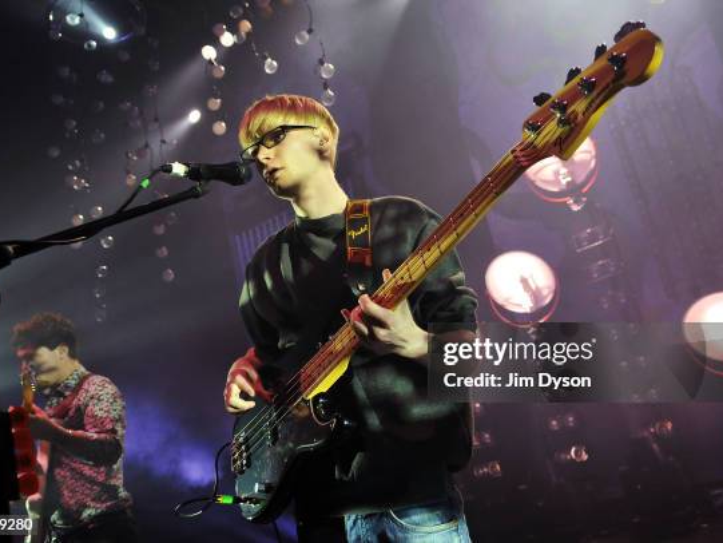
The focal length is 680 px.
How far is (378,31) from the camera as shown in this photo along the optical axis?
4591 millimetres

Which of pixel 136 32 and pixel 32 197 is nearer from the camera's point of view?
pixel 136 32

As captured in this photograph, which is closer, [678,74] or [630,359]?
[630,359]

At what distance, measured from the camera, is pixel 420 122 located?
4321 millimetres

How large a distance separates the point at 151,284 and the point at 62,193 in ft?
3.64

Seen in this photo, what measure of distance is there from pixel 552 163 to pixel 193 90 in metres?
2.94

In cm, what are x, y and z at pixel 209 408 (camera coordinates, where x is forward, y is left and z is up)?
(495, 112, -100)

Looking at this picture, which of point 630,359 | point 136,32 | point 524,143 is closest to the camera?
point 524,143

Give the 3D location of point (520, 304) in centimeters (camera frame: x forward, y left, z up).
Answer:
(401, -94, -19)

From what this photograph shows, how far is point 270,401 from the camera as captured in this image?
117 inches

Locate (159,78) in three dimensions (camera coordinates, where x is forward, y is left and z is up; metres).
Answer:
(5.46, 1.63, 1.56)

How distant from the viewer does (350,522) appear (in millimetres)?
2715

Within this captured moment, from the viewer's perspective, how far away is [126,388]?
203 inches

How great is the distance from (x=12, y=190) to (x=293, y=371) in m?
3.75

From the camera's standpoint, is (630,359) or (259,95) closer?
(630,359)

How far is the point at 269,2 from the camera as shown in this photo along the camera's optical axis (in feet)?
15.3

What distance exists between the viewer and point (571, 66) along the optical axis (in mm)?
3894

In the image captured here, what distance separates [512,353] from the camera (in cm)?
279

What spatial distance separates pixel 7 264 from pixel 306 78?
343 cm

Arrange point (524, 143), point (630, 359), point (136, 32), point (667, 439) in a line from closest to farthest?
point (524, 143), point (630, 359), point (667, 439), point (136, 32)

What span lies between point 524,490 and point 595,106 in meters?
2.49

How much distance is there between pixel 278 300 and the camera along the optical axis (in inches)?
131

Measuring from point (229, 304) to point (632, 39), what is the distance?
350cm
